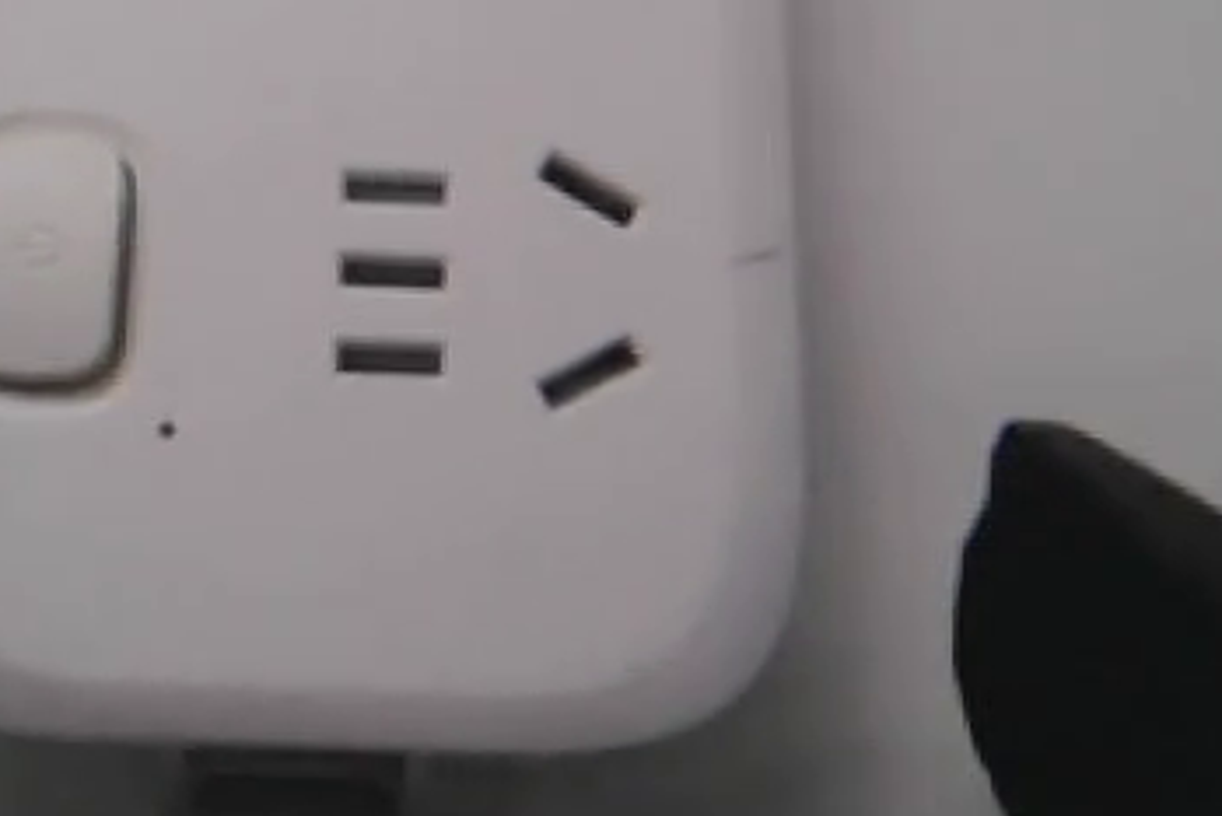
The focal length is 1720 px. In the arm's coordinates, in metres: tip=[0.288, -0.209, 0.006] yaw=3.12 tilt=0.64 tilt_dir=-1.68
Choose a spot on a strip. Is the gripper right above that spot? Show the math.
Strip: at (337, 106)
Going straight down, the gripper lands at: (392, 627)
Gap right in the image ≈ -0.004 m
Gap up in the image ≈ 0.038 m
Image right, in the arm's axes = (cos(yaw), sin(yaw)) = (cos(3.12), sin(3.12)) = (-1.000, 0.022)
Image up, in the arm's axes = (-sin(yaw), cos(yaw)) = (-0.022, -1.000)
Move = gap right × image right + gap up × image up = -0.004 × (-1.000, 0.022) + 0.038 × (-0.022, -1.000) = (0.003, -0.038) m
New position = tip + move = (0.288, -0.209) + (0.003, -0.038) = (0.291, -0.247) m
Length of the move = √(0.003² + (-0.038)²) = 0.038 m
Lined up (within 0.02 m)? 0.038 ≥ 0.02, so no
